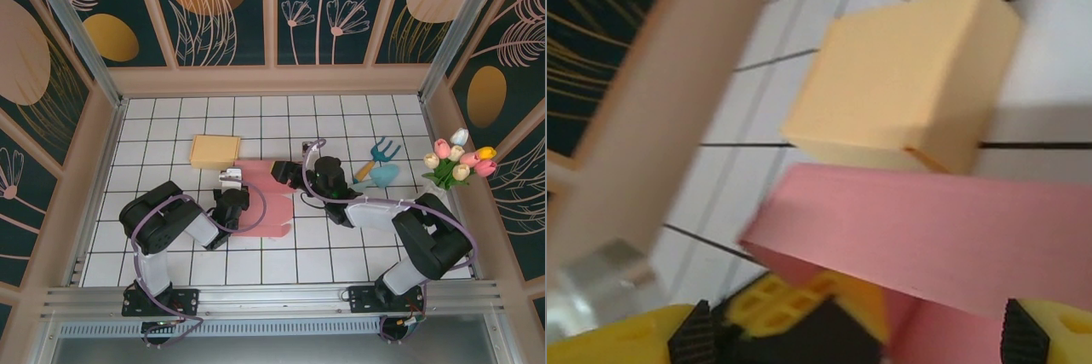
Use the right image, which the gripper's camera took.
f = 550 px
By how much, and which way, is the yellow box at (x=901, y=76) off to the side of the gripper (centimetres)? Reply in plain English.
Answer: The lateral move that lines the hand up with the yellow box at (x=901, y=76) is 2.9 centimetres right.
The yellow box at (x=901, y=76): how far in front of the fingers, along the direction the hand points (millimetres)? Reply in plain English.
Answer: For the fingertips to be even with the yellow box at (x=901, y=76), the arm must advance 224 millimetres.
